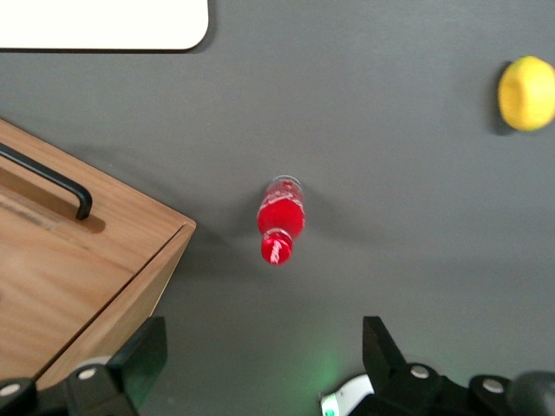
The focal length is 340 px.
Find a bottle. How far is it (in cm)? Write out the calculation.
Pixel: (280, 218)
Opposite edges: (258, 221), (304, 218)
Apparent span = √((304 − 258)² + (221 − 218)²) = 46 px
Physical span ≈ 5.0 cm
Depth = focal length × physical span / apparent span = 340 × 5.0 / 46 = 37.0 cm
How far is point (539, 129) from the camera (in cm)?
42.8
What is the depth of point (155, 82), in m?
0.425
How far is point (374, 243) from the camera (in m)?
0.488
